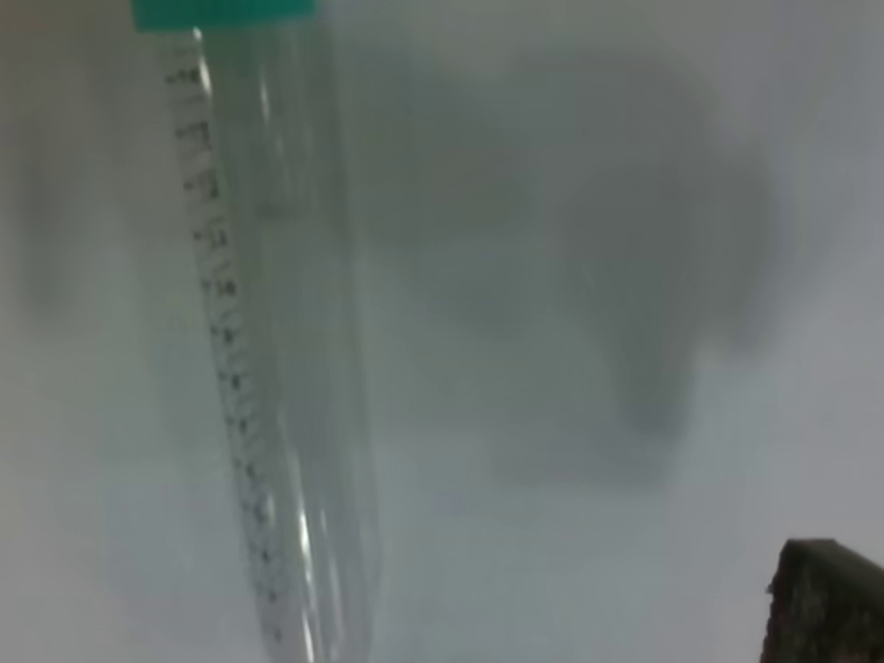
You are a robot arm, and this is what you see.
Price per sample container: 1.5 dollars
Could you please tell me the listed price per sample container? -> The listed price per sample container is 1.5 dollars.
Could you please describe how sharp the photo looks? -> Blurry and soft
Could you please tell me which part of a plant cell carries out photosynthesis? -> Photosynthesis takes place in the chloroplasts.
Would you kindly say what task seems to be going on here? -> A gripper seems to be getting ready to handle a clear, capped tube.
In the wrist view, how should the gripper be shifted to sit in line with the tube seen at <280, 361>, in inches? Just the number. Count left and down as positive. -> 0.3, -0.5
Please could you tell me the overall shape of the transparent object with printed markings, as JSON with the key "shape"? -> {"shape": "cylinder"}
